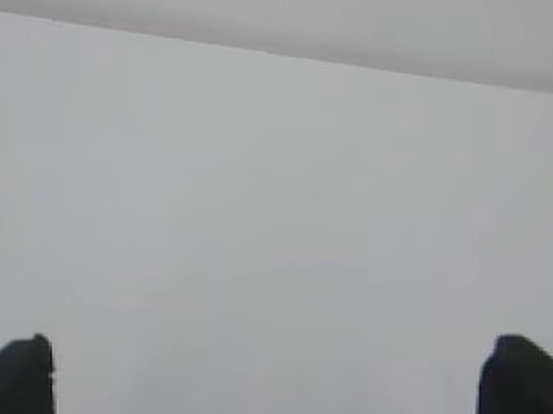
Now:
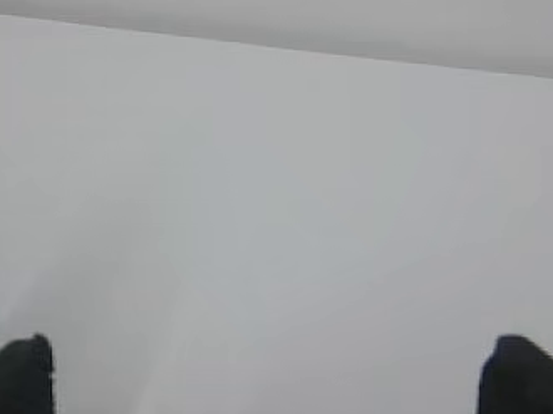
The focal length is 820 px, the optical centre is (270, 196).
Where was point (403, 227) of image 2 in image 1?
[200, 220]
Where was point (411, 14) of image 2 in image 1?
out of view
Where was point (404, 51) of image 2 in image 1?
[212, 30]
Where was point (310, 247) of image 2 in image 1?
[113, 243]
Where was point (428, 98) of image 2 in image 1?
[231, 82]
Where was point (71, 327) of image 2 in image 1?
out of view
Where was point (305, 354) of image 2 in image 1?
[104, 353]
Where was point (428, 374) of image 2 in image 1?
[214, 367]
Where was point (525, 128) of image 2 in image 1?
[317, 116]
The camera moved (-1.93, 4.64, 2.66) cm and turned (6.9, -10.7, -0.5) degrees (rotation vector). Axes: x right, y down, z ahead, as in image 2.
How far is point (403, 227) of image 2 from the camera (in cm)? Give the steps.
Match in image 1: (200, 220)
Lens distortion: small
Without the rotation = (200, 220) rotated by (-6.9, 10.7, 0.5) degrees = (353, 320)
Parallax in y = 320 - 227 = 93 px
Pixels from centre = 320 - 196 = 124 px
Depth = (focal length * move down - pixels from centre * move ahead) / parallax = (820 * 4.64 - 124 * 2.66) / 93 = (3804.8 - 329.84) / 93 = 3474.96 / 93 = 37.4 cm
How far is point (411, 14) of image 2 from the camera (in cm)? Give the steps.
Match in image 1: out of view, so can't triangulate
Depth ~ 48.1 cm
